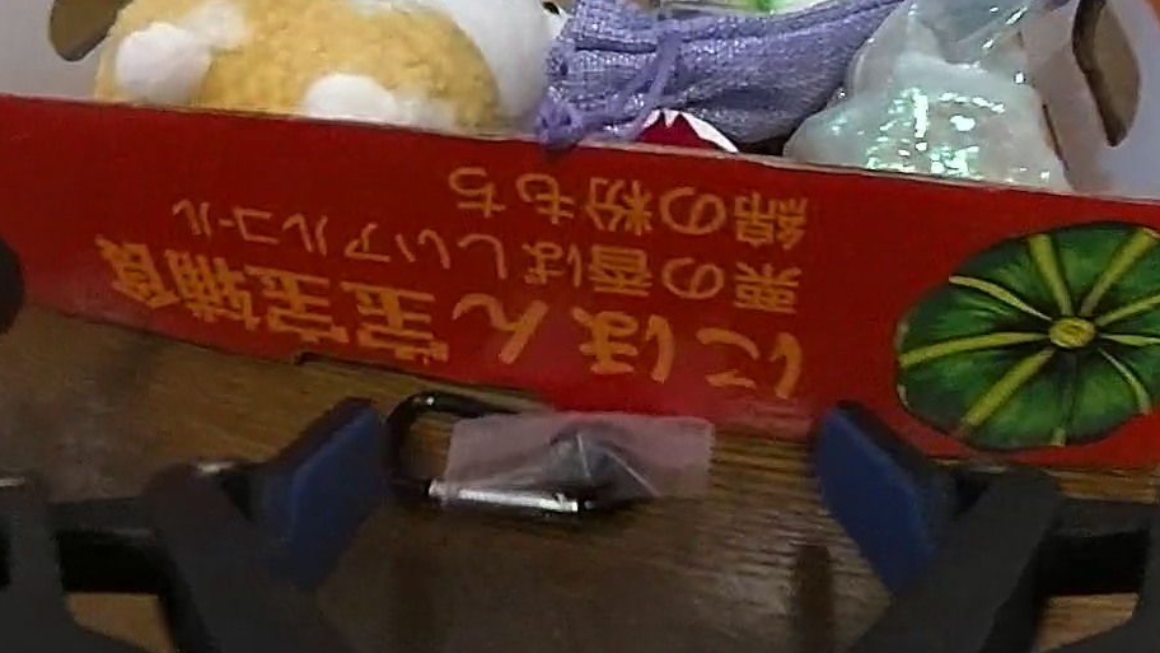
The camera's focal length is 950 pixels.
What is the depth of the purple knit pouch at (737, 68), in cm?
22.7
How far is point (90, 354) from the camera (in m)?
0.210
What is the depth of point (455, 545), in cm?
17.0
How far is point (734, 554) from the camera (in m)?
0.167
